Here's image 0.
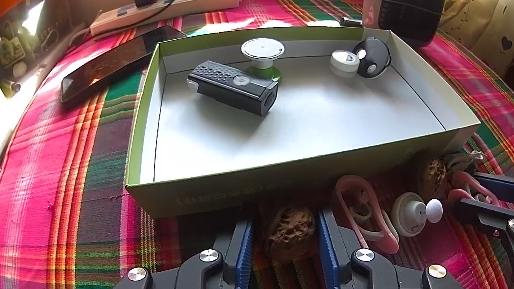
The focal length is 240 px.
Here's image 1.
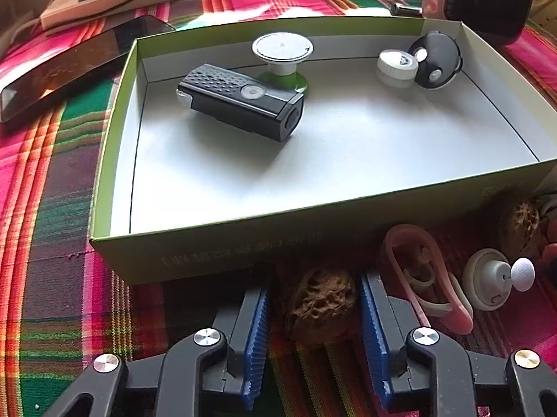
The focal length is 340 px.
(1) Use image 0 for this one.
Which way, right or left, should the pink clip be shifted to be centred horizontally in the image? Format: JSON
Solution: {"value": "left"}
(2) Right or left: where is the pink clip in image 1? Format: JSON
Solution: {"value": "right"}
